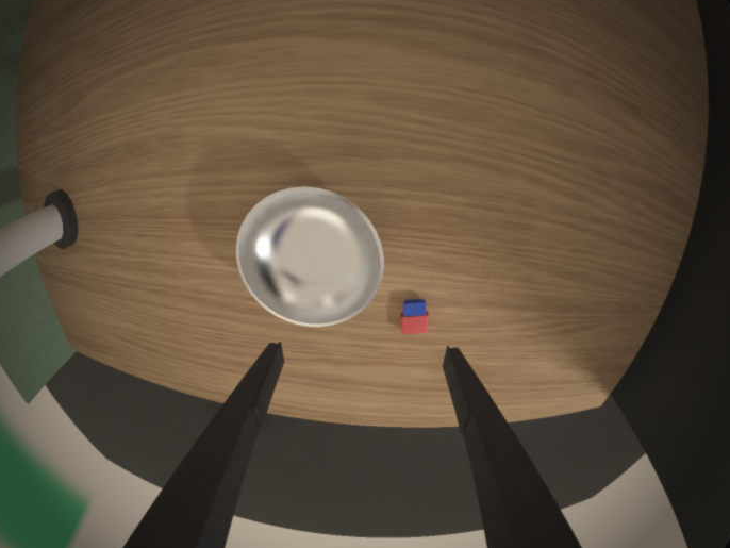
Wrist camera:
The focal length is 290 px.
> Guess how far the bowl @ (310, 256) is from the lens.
10.4 in
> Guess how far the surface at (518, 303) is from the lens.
11.2 in
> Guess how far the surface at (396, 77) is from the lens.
7.6 in
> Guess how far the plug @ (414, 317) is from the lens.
11.2 in
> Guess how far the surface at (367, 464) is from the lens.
63.2 in
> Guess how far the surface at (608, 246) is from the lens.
9.8 in
